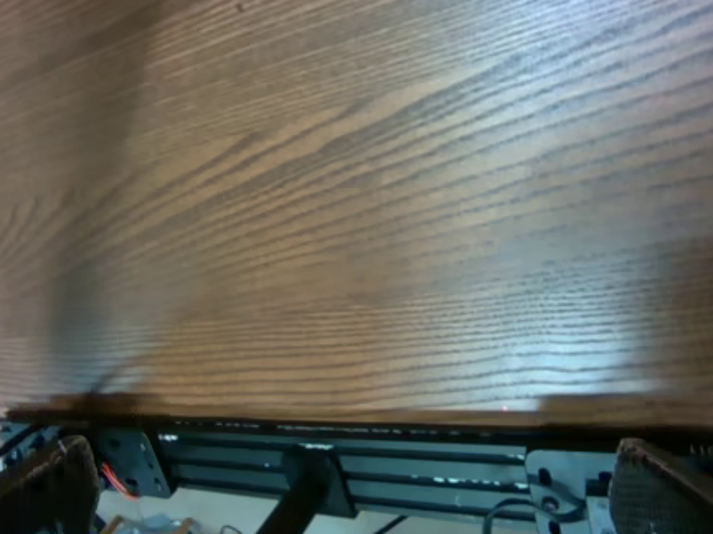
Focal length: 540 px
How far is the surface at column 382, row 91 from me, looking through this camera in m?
0.286
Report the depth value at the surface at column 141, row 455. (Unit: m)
0.447
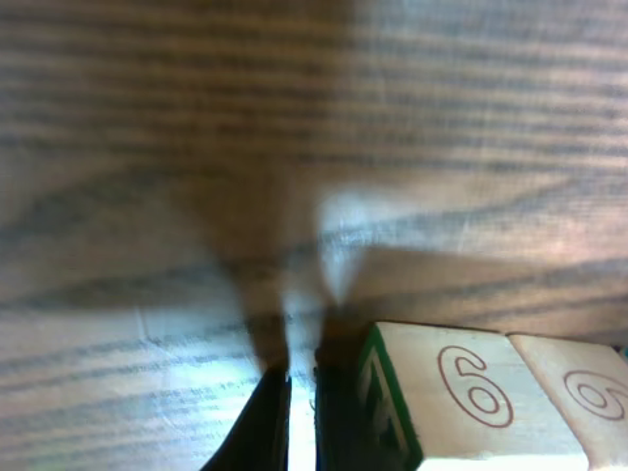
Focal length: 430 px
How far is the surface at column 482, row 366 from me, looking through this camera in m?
0.086
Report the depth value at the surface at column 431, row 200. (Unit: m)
0.074
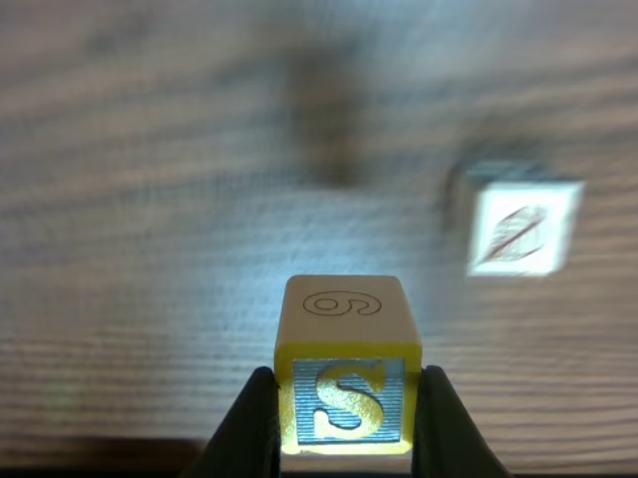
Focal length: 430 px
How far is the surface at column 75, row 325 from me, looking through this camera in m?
0.185
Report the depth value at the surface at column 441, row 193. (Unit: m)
0.159
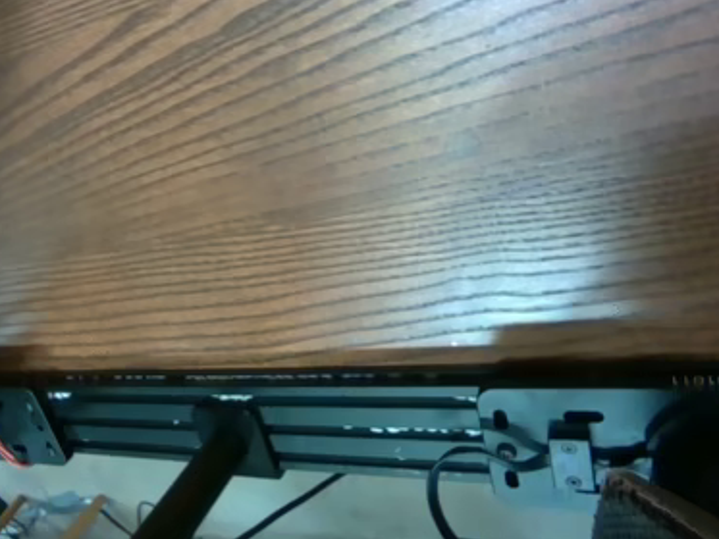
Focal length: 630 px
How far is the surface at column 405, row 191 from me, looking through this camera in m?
0.294
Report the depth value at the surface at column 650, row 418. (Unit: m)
0.240
